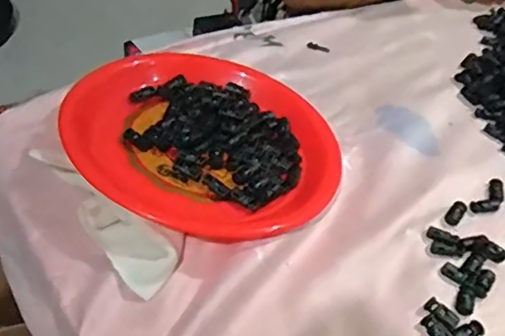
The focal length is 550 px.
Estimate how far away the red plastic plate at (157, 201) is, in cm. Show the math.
Opposite edges: (69, 91), (334, 197)
True size: about 27.8 cm
Size in pixels = sqrt((334 - 69)^2 + (197 - 91)^2) = 285 px
Depth = focal length * true size / size in pixels = 550 * 27.8 / 285 = 53.6 cm
